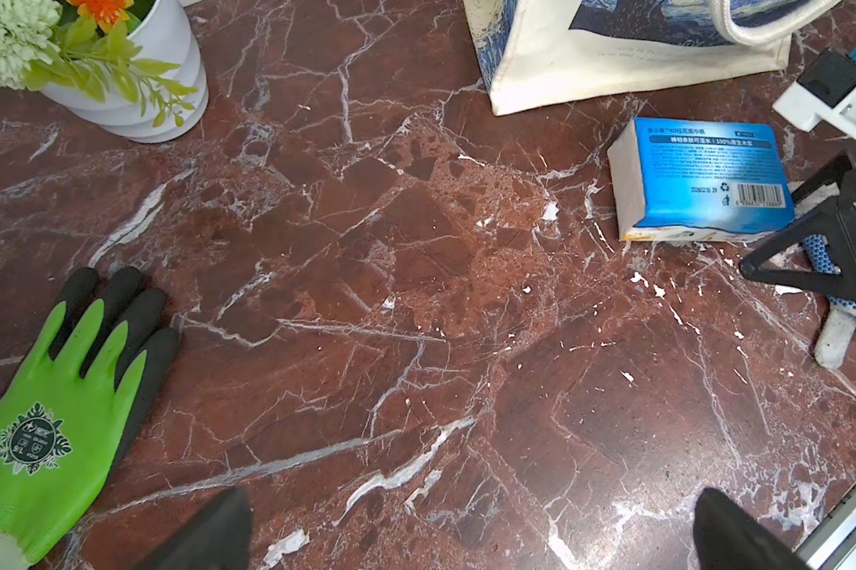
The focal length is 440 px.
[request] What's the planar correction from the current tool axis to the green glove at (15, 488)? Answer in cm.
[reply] left 31.3 / down 17.1
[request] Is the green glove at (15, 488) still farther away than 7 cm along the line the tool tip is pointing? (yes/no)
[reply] yes
